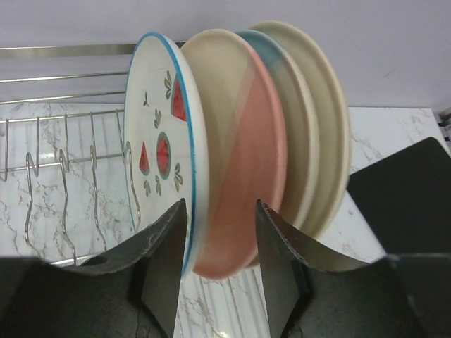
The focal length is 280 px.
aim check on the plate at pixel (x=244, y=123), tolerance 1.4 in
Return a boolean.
True
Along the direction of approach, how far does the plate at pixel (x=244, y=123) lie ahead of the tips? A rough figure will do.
It's 7 cm.
